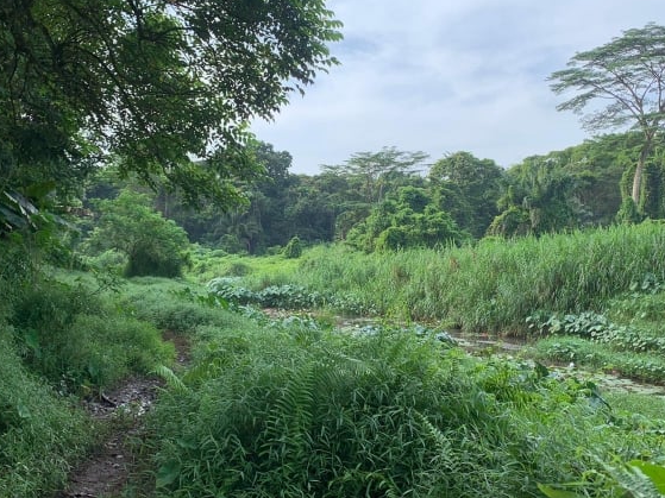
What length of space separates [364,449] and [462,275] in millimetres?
11418

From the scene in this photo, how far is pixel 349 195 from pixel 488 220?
12.9 m

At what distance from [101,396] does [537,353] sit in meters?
7.15

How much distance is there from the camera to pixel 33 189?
647cm

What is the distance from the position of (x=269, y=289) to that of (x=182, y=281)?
2.99m

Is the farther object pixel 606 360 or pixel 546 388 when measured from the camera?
pixel 606 360

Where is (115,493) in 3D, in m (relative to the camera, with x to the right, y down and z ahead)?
(-1.33, 1.49, 3.47)

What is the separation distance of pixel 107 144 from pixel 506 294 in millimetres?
9221

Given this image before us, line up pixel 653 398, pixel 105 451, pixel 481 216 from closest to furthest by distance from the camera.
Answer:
1. pixel 105 451
2. pixel 653 398
3. pixel 481 216

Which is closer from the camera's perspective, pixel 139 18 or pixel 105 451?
pixel 105 451

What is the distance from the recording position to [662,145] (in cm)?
2363

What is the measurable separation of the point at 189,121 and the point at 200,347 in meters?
2.85

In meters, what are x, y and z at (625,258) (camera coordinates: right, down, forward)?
(6.29, 0.18, 12.38)

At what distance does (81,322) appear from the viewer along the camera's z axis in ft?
20.1

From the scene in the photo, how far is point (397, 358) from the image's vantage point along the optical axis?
368 cm

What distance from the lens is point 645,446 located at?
3.37 m

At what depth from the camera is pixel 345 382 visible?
11.3 feet

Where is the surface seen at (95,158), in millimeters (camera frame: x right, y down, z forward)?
(-3435, -1312, 7884)

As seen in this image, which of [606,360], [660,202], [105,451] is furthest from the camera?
[660,202]

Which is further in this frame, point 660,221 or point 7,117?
point 660,221

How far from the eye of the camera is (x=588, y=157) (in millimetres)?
26695

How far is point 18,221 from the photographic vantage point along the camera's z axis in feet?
19.0

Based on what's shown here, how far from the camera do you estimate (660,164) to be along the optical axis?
2221 centimetres
